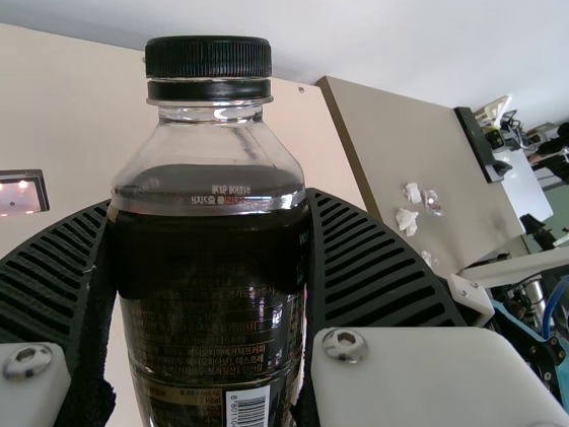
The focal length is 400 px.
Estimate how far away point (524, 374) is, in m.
0.06
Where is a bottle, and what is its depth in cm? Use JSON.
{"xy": [209, 216], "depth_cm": 9.9}
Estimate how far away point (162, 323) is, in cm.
10.6
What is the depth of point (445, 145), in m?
1.13
